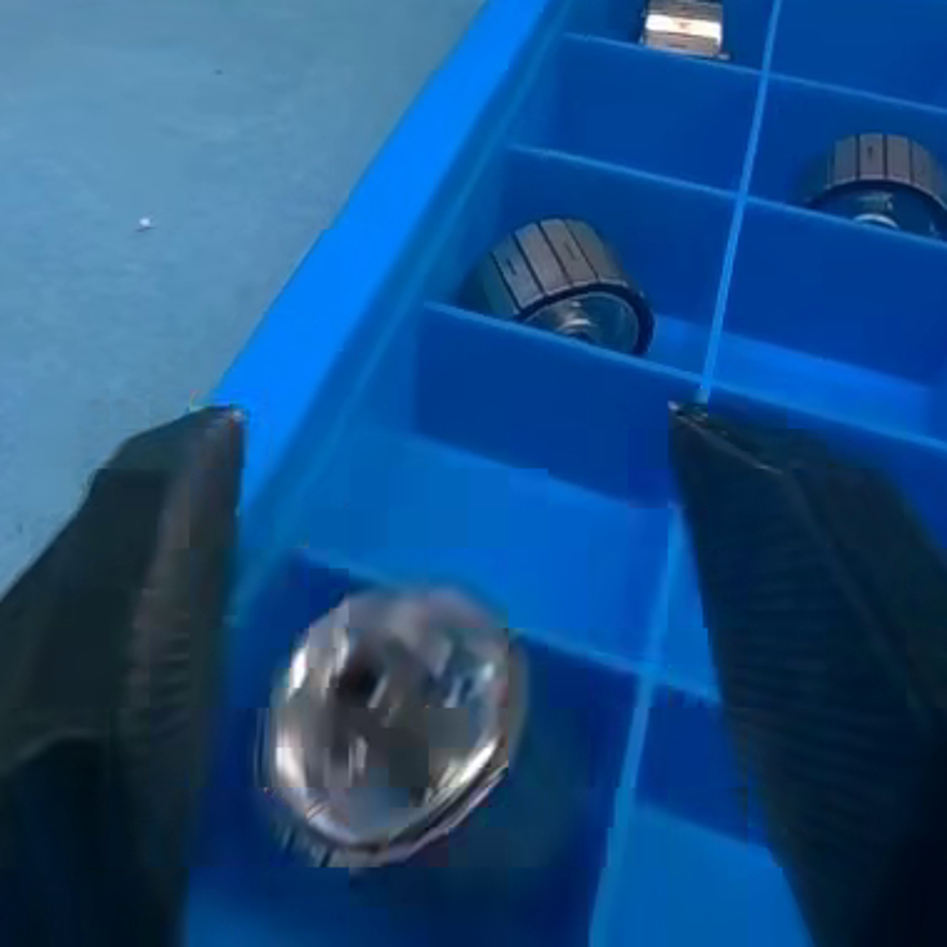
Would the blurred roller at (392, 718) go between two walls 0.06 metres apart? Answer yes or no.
Yes
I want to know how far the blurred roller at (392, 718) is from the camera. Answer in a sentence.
The blurred roller at (392, 718) sits 0.119 metres from the camera.
